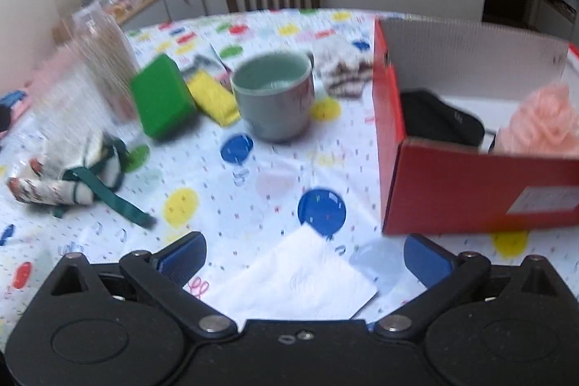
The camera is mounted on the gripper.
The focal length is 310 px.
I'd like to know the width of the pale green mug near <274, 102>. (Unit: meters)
0.080 m.

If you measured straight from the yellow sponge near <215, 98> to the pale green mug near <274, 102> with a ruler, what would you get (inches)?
4.7 in.

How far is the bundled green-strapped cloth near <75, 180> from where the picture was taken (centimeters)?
28.4 cm.

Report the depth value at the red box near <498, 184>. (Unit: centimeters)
17.8 cm.

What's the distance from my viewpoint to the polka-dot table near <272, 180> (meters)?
0.301 m.

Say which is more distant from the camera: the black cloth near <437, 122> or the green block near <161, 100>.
The green block.

